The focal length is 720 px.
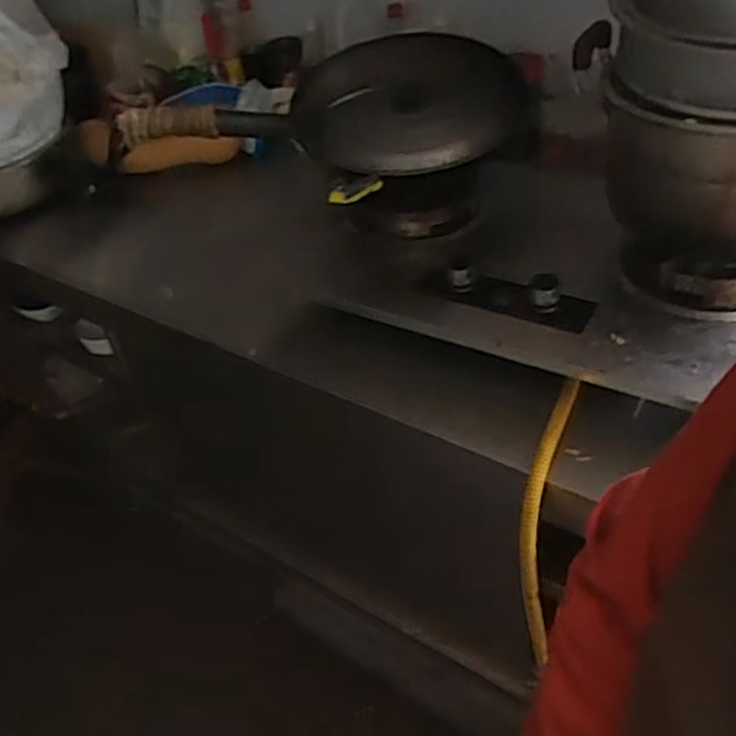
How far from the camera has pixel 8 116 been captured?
1.379m

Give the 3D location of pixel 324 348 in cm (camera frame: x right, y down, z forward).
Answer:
(-6.0, -2.7, 96.8)

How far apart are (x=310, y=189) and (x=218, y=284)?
0.243 meters

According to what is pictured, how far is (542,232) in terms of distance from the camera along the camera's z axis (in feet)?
3.277

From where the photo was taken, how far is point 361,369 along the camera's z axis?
93.5cm

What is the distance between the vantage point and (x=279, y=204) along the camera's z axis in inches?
47.20

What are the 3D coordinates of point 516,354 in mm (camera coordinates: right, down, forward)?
(175, -17, 859)

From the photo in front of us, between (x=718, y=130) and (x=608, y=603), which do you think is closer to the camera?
(x=608, y=603)

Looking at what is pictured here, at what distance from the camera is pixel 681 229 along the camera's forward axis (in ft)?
2.637

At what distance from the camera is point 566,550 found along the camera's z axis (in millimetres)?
1041

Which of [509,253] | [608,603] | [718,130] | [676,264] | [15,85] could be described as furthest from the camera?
[15,85]

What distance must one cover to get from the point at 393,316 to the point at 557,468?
0.269m

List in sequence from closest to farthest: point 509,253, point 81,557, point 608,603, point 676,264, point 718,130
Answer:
point 608,603 → point 718,130 → point 676,264 → point 509,253 → point 81,557

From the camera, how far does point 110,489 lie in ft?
5.452

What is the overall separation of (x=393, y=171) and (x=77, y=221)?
2.843ft

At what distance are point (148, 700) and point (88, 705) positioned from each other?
4.85 inches

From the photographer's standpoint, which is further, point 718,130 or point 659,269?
point 659,269

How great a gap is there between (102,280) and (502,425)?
0.736 meters

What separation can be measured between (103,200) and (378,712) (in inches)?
47.20

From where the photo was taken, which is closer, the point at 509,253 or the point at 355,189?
the point at 355,189

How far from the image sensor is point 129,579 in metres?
1.644

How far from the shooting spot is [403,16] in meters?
1.454

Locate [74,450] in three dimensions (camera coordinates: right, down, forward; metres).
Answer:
(-0.746, 0.206, 1.818)
